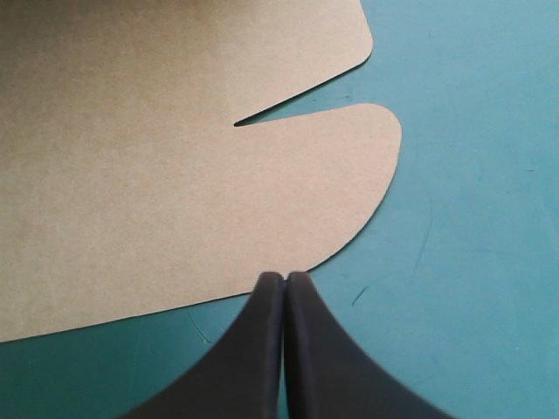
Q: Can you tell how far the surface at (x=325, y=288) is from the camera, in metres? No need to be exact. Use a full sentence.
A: The surface at (x=325, y=288) lies at roughly 0.22 metres from the camera.
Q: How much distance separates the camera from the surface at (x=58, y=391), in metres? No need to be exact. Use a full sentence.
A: In camera coordinates, the surface at (x=58, y=391) has a depth of 0.21 metres.
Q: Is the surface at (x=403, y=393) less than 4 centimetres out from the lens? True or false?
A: false
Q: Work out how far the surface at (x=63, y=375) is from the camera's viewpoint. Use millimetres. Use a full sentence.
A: Measured from the camera, the surface at (x=63, y=375) is 213 millimetres away.
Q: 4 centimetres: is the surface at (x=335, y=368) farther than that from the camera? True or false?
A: true
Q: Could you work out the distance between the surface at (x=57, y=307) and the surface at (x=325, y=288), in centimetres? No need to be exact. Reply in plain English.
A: Straight-line distance, the surface at (x=57, y=307) to the surface at (x=325, y=288): 14 centimetres.
